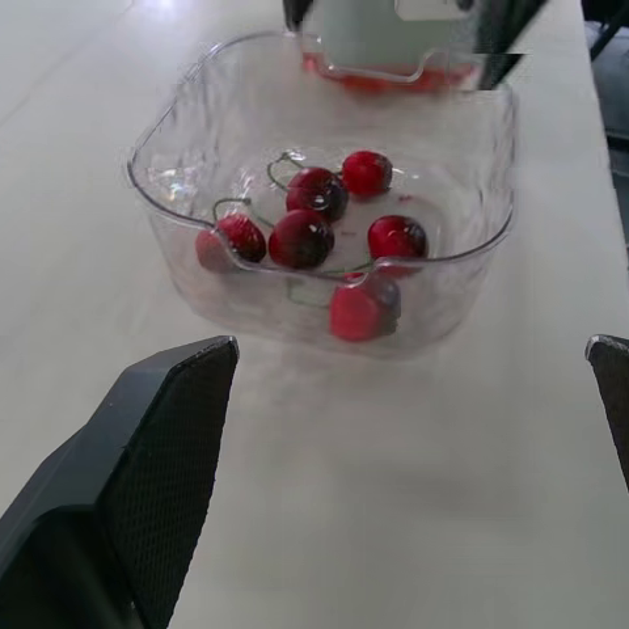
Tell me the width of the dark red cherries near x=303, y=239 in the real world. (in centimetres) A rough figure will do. That'd be about 3 cm.
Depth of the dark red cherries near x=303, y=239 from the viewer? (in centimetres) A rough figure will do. I'd estimate 25 cm.
